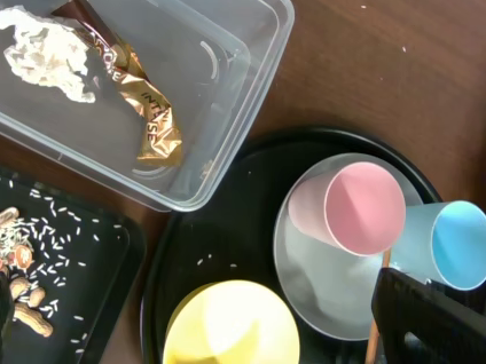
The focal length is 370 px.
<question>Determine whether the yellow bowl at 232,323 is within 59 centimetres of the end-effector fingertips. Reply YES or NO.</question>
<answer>YES</answer>
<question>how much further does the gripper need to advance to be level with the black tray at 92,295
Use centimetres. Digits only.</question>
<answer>16.8</answer>
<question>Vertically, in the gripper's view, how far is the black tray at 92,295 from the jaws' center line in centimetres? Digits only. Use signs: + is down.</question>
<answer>17.9</answer>
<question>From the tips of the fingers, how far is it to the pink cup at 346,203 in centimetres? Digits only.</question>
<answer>26.3</answer>
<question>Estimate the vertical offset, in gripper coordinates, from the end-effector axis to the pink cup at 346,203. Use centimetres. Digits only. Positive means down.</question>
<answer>10.4</answer>
